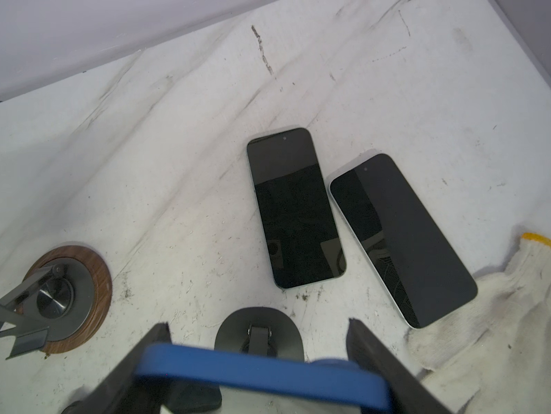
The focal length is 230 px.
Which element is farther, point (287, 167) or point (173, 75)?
point (173, 75)

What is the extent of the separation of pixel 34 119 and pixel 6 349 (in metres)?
0.236

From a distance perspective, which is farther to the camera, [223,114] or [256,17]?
[256,17]

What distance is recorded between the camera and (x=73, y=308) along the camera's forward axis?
0.206 meters

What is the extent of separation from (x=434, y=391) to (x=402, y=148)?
0.687ft

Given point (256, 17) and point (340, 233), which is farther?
point (256, 17)

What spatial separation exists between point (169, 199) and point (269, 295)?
0.140m

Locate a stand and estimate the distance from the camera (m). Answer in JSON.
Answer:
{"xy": [232, 336], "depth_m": 0.217}

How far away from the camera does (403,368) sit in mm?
72

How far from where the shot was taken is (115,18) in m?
0.263

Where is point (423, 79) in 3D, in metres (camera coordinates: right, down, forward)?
(0.166, -0.136, 0.277)

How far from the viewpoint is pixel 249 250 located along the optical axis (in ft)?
0.768

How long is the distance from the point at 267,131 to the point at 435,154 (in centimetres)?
18.0

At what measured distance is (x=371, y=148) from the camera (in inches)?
10.21

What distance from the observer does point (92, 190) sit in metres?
0.239

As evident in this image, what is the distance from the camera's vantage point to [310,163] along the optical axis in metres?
0.244

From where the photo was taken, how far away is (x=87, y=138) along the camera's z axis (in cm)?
25.1

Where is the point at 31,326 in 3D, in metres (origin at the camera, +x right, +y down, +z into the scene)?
(-0.178, 0.081, 0.155)
